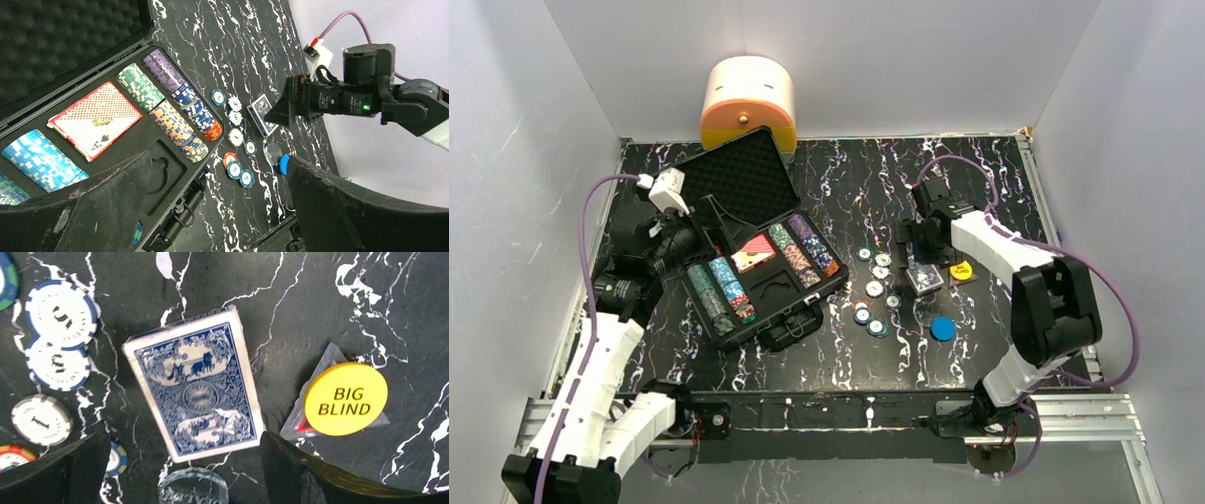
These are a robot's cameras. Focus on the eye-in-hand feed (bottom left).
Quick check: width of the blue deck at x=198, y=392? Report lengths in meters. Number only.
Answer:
0.07
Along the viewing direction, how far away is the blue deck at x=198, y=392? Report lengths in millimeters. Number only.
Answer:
167
